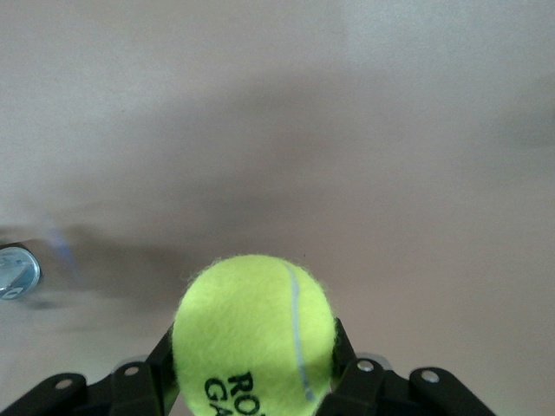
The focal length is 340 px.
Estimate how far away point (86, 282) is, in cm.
48.9
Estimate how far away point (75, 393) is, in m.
0.104
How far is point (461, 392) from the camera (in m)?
0.096
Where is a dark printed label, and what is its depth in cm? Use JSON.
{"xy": [230, 396], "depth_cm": 10.3}
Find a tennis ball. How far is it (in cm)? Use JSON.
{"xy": [253, 334], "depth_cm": 10.5}
